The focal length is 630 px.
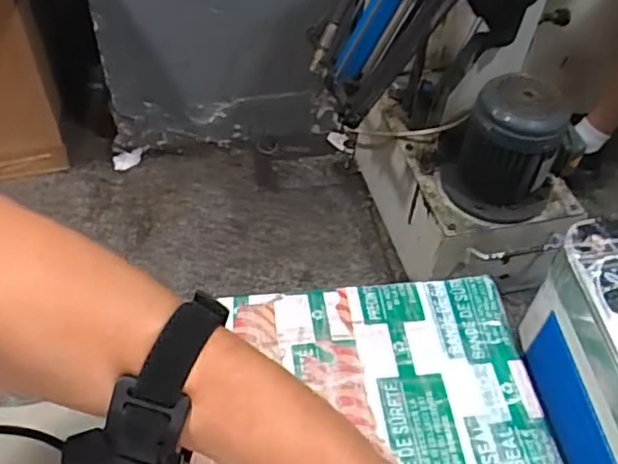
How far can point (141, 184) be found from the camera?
160.4 centimetres

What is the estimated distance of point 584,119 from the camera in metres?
1.49

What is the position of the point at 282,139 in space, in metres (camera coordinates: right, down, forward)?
(-0.072, -0.254, 1.723)

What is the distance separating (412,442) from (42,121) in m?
1.29

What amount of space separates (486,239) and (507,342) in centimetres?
70.7

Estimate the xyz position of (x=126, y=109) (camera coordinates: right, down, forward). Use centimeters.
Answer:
(-47.3, -31.7, 162.3)

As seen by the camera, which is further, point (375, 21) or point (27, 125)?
point (27, 125)

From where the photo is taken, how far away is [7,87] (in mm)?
1442

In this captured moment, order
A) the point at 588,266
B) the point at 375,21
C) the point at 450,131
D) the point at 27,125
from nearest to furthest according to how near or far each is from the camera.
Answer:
the point at 588,266 → the point at 375,21 → the point at 450,131 → the point at 27,125

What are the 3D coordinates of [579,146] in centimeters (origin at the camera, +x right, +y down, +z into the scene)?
(50.0, -15.8, 115.9)

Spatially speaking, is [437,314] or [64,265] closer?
[64,265]

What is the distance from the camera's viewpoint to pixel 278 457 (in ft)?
0.95

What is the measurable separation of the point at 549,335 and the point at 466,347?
78mm

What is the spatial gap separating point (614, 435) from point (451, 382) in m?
0.12

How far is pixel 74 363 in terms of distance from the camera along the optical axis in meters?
0.29

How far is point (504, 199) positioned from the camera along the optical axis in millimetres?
1213

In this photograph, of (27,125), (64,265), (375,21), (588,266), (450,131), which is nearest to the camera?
(64,265)

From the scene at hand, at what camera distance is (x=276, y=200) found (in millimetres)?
1589

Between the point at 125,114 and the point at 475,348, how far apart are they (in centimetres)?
130.6

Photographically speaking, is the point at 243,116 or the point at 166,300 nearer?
the point at 166,300

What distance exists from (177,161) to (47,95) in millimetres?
342

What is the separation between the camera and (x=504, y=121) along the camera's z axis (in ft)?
3.60

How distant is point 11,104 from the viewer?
145.6cm
